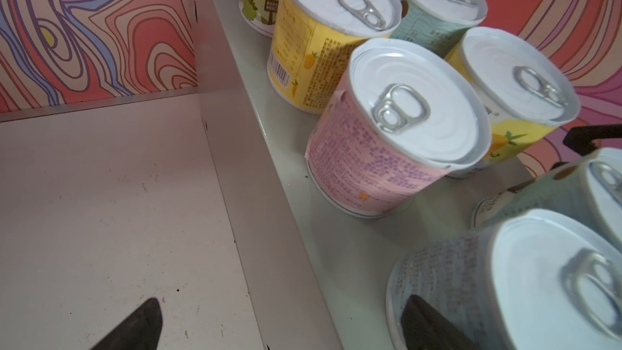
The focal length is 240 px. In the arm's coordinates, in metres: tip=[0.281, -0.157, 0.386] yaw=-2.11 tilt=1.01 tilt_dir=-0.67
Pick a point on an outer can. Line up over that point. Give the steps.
Outer can: at (445, 5)
Spot straight below the gripper: (229, 324)
Error right in the picture: about 0.110 m
Error up in the picture: about 0.177 m
Picture right, in the arm's axes = (cos(yaw), sin(yaw)) = (cos(-2.11), sin(-2.11)) = (-0.513, -0.858)
Picture up, in the arm's axes = (-sin(yaw), cos(yaw)) = (0.858, -0.513)
Move = error right * picture right + error up * picture up = 0.110 * (-0.513, -0.858) + 0.177 * (0.858, -0.513) = (0.095, -0.185) m
New position = tip + move = (0.281, -0.157) + (0.095, -0.185) = (0.376, -0.342) m
Distance to move = sqrt(0.095^2 + (-0.185)^2) = 0.208 m
Lined up before the move (within 0.02 m)? 0.208 >= 0.02, so no
